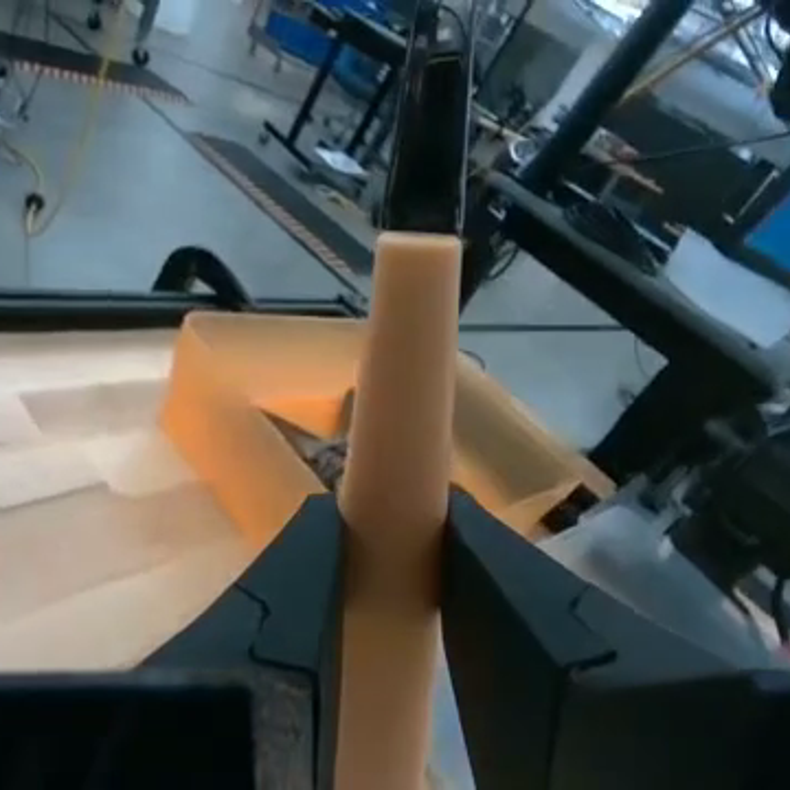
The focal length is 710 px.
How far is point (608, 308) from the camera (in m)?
0.93
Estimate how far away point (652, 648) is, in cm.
6.2
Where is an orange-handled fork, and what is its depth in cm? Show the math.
Position in the image: (404, 330)
Opposite edges: (355, 392), (453, 400)
Apparent size = sqrt((453 - 355)^2 + (400 - 392)^2) = 98 px
Physical size: about 1.3 cm
Distance from the camera = focal length * physical size / apparent size = 710 * 1.3 / 98 = 9.4 cm
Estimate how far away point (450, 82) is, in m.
0.10
